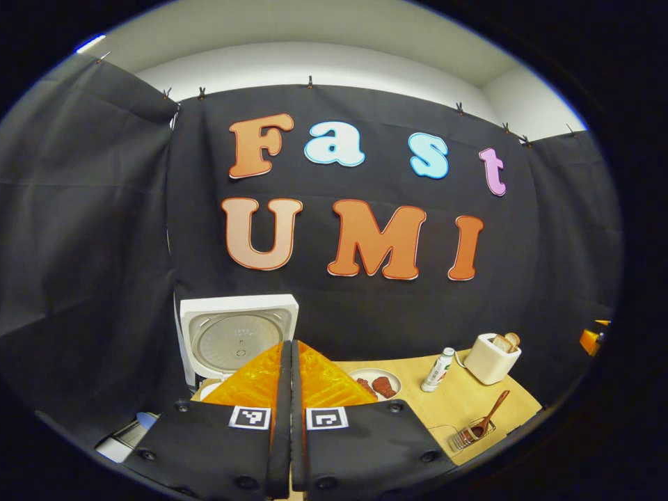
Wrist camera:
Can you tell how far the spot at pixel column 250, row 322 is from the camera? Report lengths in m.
roughly 0.397 m

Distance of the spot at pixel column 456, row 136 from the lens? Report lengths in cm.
roughly 79.7 cm

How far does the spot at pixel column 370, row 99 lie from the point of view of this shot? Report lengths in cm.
roughly 76.7 cm

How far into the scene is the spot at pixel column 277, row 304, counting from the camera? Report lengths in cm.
roughly 40.9 cm

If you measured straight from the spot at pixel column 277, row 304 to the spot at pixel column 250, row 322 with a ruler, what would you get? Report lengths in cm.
roughly 7.0 cm

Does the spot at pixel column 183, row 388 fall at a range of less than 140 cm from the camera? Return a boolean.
true

